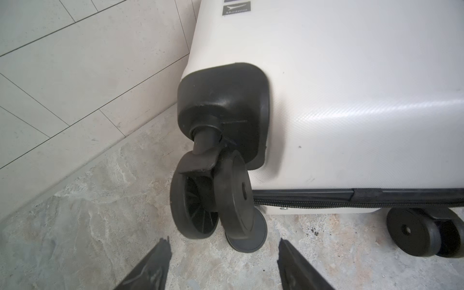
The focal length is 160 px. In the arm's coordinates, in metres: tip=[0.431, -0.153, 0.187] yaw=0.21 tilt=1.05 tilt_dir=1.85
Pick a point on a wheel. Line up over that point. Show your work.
Wheel: pixel (413, 230)
Where the gripper would land: (238, 259)
Gap right in the image: about 0.225 m
Gap up in the image: about 0.026 m
Image right, in the arm's axes = (cos(yaw), sin(yaw)) = (cos(0.21), sin(0.21)) = (0.978, 0.208)
Image up, in the arm's axes = (-sin(yaw), cos(yaw)) = (-0.208, 0.978)
Move = gap right * image right + gap up * image up = 0.225 * (0.978, 0.208) + 0.026 * (-0.208, 0.978) = (0.215, 0.072) m
Target = tip + move = (0.431, -0.153) + (0.215, 0.072) = (0.646, -0.081) m
Length of the move = sqrt(0.215^2 + 0.072^2) = 0.227 m
Lined up before the move (within 0.02 m)? 0.227 >= 0.02, so no
